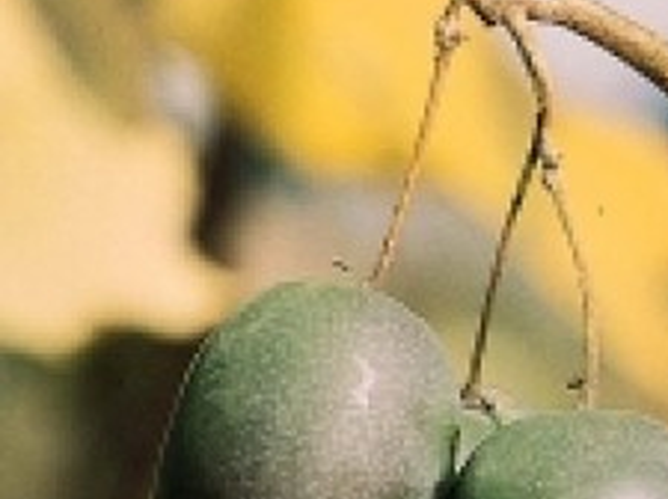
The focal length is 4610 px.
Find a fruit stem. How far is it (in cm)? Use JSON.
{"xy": [562, 212], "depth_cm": 30.8}
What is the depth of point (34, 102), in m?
0.402
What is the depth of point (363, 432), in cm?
29.5
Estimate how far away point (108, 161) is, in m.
0.404
